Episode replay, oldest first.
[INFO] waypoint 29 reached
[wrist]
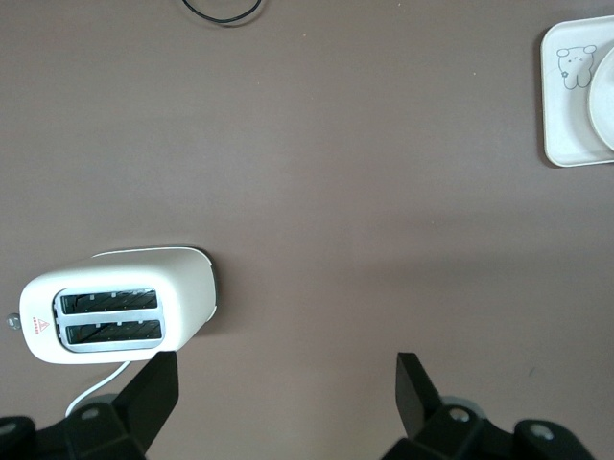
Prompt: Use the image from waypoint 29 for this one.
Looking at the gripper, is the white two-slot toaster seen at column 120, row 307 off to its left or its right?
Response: left

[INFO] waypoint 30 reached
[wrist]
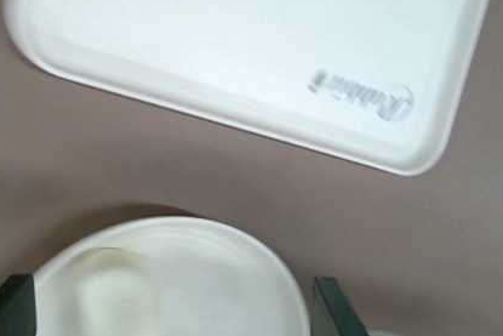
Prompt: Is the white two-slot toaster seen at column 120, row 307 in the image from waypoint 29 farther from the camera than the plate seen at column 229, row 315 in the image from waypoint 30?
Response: Yes

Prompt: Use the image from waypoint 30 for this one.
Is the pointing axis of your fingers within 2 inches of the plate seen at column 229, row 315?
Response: No

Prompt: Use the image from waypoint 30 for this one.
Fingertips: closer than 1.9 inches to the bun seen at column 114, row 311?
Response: No

